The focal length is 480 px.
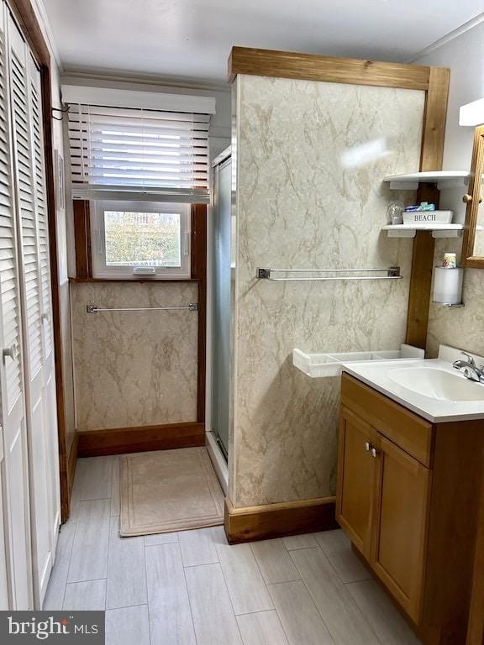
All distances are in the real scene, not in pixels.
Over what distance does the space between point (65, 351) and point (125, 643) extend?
1570 mm

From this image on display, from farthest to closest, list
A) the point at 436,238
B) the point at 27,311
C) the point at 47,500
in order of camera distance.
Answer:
the point at 436,238, the point at 47,500, the point at 27,311

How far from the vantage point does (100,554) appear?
2.27 m

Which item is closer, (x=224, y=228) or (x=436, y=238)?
(x=436, y=238)

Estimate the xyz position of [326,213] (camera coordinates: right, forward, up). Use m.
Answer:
(0.40, 2.28, 0.51)

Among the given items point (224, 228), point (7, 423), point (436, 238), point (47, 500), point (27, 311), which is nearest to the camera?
point (7, 423)

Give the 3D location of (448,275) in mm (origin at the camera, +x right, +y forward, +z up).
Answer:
(916, 2150, 207)

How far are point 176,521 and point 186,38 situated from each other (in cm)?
243

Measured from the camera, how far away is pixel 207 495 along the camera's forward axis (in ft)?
9.22

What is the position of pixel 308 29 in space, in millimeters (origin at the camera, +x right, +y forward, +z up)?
(308, 2232, 1349)

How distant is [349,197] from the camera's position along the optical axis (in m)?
2.29

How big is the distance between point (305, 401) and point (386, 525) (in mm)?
717

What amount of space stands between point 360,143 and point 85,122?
5.59 ft

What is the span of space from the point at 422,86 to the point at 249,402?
1704mm

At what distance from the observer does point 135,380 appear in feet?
11.0

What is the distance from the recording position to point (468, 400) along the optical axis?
194 cm

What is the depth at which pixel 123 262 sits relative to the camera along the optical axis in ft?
10.5

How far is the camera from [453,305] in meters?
2.18

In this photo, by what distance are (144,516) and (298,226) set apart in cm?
171

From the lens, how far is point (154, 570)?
217 centimetres

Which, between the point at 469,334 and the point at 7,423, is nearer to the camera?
the point at 7,423

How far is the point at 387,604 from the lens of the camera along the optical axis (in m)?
2.00

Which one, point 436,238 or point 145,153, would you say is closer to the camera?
point 436,238
